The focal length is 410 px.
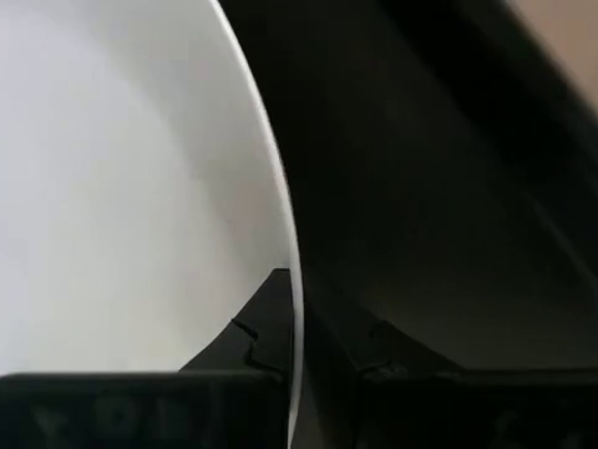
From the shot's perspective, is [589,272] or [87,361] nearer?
[589,272]

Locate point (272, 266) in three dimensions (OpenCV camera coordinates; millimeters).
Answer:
(-8, 12, 119)

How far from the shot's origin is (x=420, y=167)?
0.456 ft

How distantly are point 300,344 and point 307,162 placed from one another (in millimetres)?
75

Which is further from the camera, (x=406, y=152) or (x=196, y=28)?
(x=406, y=152)

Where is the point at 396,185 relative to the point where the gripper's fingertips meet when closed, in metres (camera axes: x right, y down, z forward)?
(0.032, -0.032, 0.032)

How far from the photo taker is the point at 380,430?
5.2 centimetres

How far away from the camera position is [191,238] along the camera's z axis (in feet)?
0.440

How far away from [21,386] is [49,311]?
145 mm

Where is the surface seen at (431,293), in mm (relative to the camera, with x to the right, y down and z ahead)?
(45, 24, 144)

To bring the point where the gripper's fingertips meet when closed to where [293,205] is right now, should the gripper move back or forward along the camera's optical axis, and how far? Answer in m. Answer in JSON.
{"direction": "forward", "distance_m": 0.040}

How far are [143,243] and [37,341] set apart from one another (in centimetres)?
6.9

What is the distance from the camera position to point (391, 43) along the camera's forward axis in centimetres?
13.5

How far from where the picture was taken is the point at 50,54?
0.138m

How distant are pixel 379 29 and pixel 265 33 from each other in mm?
40

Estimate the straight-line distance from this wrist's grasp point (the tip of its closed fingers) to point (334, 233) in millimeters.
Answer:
45

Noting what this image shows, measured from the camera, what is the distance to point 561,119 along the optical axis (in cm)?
12.5

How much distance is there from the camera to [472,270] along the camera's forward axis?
139mm

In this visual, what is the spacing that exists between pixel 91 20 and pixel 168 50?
3.5 centimetres

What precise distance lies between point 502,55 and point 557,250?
6.2 centimetres

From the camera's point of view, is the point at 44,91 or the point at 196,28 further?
the point at 44,91

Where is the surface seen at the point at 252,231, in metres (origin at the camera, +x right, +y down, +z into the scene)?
(-0.014, 0.002, 0.121)

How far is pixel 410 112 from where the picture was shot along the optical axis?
5.40 inches

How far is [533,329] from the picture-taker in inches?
5.38

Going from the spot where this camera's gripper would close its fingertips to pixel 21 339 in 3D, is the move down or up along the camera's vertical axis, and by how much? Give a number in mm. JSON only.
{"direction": "down", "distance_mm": 31}
